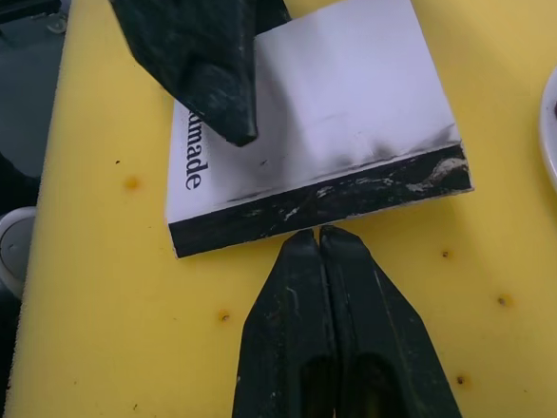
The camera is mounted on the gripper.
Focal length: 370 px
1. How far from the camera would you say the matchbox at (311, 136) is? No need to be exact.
Its depth is about 11 cm.
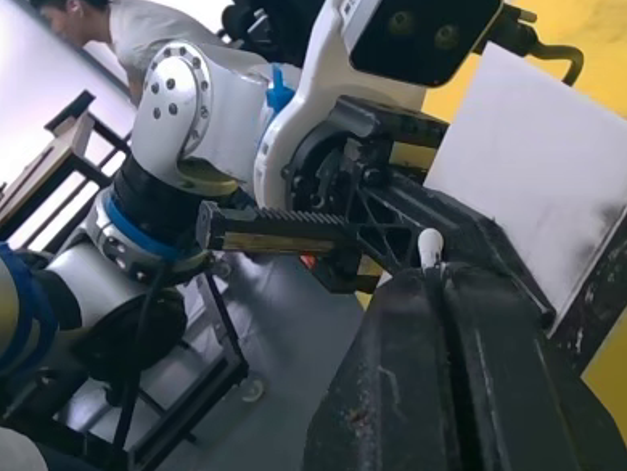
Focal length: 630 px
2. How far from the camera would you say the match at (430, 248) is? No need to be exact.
Its depth is about 11 cm.
